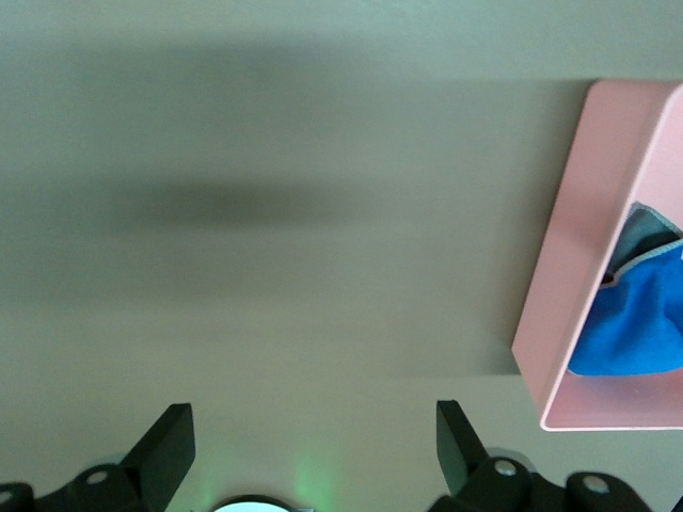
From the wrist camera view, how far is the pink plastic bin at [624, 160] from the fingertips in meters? about 0.277 metres
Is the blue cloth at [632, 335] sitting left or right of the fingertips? right
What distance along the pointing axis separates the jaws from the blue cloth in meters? about 0.219 metres
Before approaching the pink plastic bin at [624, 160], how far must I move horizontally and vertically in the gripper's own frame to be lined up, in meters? right by 0.212 metres, up by 0.113 metres
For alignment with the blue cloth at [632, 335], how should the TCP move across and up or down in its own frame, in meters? right by 0.287 metres, down by 0.040 metres
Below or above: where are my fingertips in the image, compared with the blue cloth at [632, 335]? below
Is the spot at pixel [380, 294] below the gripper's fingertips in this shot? no
